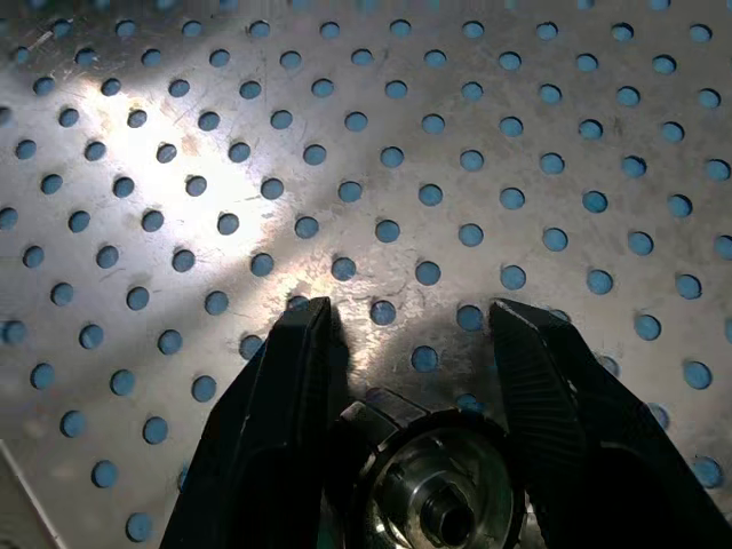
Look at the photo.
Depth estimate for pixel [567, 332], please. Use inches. 3.1
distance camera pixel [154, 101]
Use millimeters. 127
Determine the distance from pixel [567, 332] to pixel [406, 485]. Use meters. 0.039
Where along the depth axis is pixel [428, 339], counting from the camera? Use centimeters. 10.8
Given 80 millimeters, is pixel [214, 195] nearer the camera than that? no
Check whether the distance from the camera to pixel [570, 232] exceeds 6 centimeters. yes
